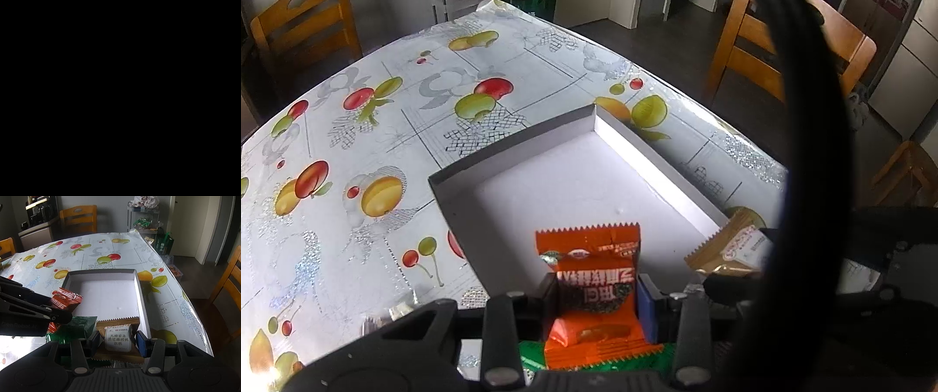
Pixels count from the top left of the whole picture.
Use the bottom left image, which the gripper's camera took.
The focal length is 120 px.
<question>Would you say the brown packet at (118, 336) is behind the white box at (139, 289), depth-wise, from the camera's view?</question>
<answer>no</answer>
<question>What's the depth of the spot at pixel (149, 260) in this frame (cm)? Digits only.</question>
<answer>43.1</answer>
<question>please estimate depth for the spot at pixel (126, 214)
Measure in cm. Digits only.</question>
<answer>130.4</answer>
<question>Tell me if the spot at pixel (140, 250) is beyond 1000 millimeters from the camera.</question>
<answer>no</answer>
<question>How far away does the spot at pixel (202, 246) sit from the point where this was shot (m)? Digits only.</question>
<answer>1.830</answer>
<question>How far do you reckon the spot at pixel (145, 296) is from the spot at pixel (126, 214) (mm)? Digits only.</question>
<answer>1390</answer>
